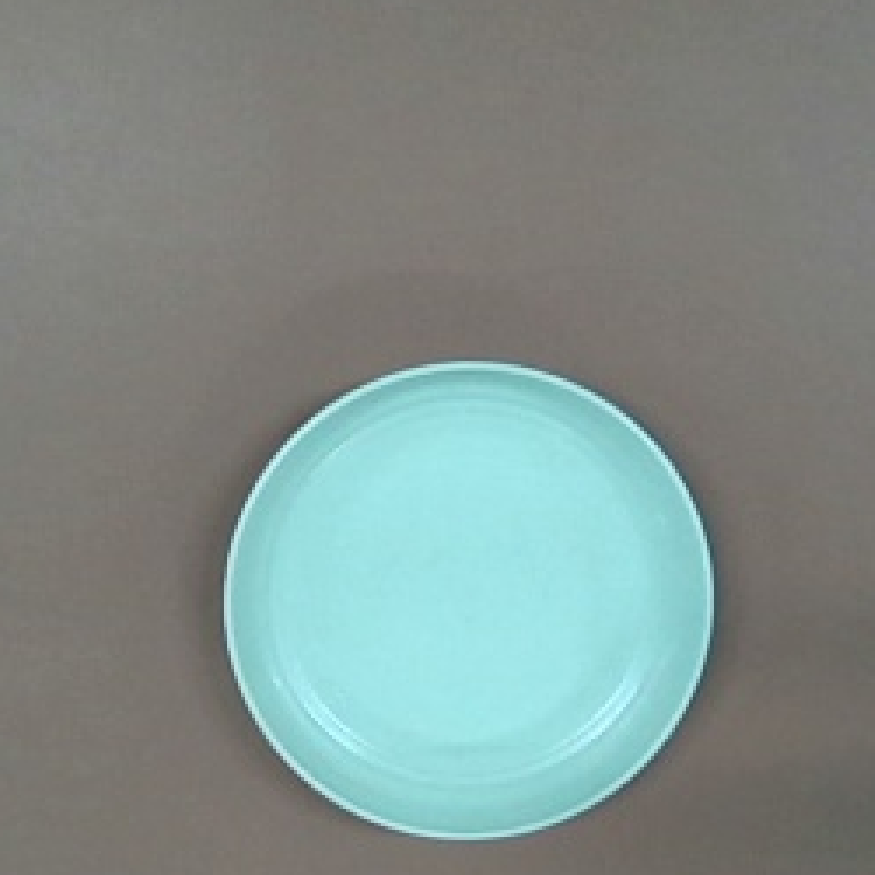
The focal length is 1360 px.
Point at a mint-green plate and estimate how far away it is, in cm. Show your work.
Pixel: (467, 589)
Edge pixels: (225, 602), (712, 602)
Size in pixels = 712 - 225 = 487 px
True size ≈ 19.9 cm
Distance from the camera = focal length × true size / size in pixels = 1360 × 19.9 / 487 = 55.6 cm
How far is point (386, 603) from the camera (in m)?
0.57
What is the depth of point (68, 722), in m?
0.58
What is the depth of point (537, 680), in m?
0.58
